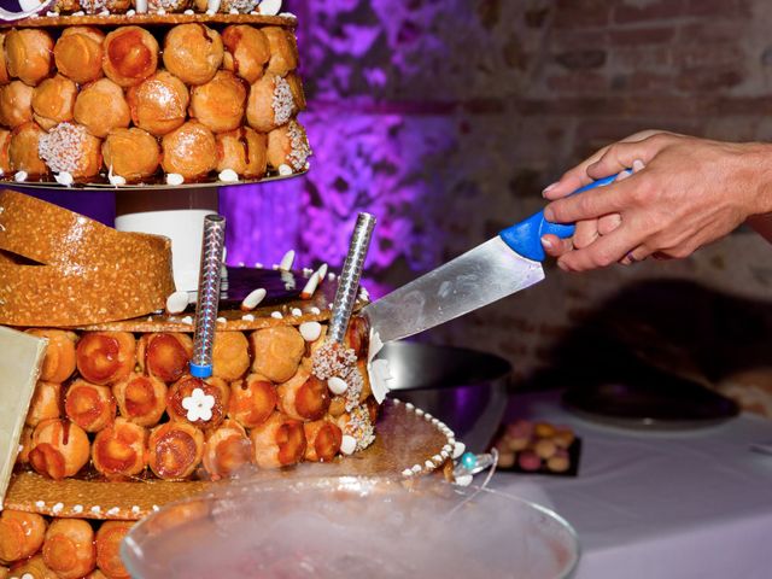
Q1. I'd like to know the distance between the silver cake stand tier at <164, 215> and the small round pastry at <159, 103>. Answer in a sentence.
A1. The estimated distance from the small round pastry at <159, 103> to the silver cake stand tier at <164, 215> is 0.12m.

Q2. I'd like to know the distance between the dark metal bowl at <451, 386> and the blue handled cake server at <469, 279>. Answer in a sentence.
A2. The estimated distance from the blue handled cake server at <469, 279> to the dark metal bowl at <451, 386> is 0.29m.

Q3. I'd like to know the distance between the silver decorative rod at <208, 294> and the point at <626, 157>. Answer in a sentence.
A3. The estimated distance from the point at <626, 157> to the silver decorative rod at <208, 294> is 0.37m.

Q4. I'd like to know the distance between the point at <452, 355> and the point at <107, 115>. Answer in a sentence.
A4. The estimated distance from the point at <107, 115> to the point at <452, 355> is 0.66m.

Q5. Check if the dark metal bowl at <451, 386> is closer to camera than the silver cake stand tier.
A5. no

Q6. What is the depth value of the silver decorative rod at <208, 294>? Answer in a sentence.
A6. The silver decorative rod at <208, 294> lies at roughly 1.17m from the camera.

